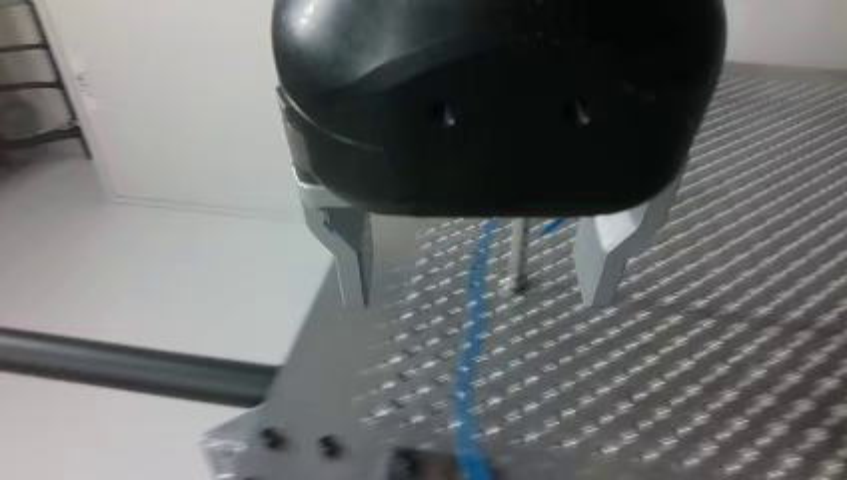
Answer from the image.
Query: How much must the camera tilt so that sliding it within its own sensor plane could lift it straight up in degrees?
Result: 35°.
